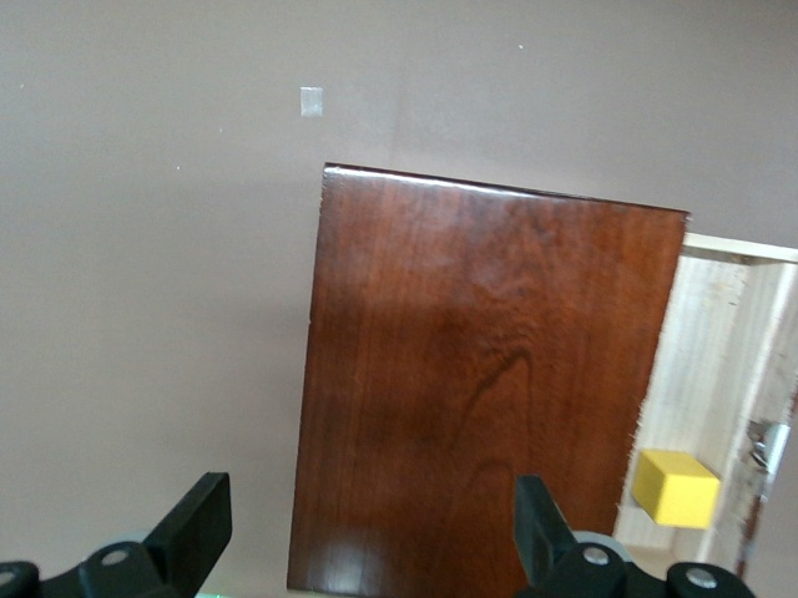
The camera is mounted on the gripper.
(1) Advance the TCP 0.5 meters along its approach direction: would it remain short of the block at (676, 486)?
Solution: no
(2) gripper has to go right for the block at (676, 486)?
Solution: yes
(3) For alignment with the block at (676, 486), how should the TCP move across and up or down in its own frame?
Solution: right: 0.250 meters, down: 0.119 meters
